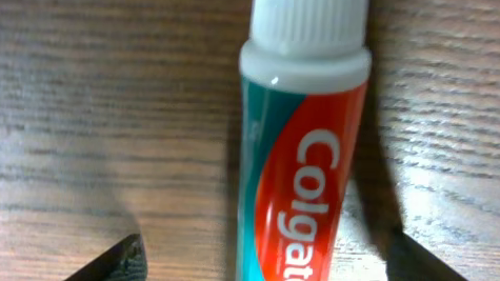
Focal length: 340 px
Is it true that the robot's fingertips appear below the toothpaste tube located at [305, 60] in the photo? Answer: yes
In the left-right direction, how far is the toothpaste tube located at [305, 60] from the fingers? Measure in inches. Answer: right by 0.3
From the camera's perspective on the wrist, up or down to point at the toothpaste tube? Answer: up
